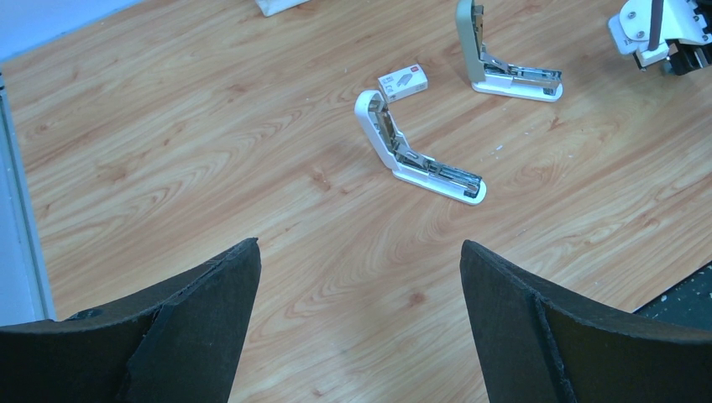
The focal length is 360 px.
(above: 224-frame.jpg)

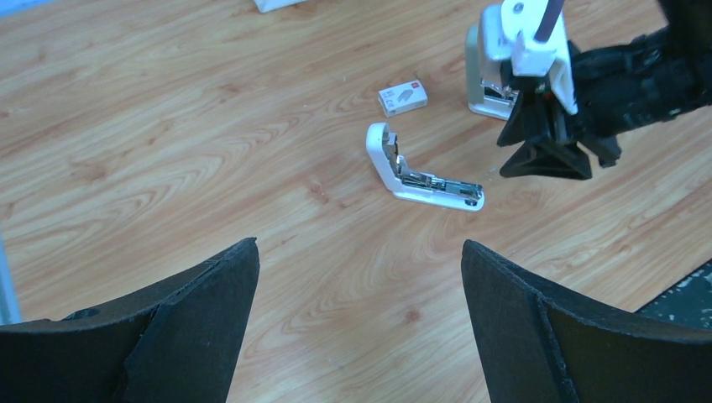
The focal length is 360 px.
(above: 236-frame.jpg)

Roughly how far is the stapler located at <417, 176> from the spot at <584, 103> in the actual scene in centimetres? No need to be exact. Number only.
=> 18
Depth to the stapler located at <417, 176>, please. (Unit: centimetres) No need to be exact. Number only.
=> 39
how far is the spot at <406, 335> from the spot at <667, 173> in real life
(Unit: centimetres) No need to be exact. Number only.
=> 38
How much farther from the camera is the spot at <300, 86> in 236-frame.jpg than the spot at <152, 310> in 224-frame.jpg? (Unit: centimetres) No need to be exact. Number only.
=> 39
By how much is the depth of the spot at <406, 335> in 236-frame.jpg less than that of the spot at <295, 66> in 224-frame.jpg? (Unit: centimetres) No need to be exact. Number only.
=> 11
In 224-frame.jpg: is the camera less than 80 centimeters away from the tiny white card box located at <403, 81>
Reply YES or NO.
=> YES
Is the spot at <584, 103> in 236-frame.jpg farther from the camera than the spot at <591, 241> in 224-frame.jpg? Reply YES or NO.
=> NO
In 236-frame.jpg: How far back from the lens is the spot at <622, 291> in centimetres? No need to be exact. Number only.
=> 39
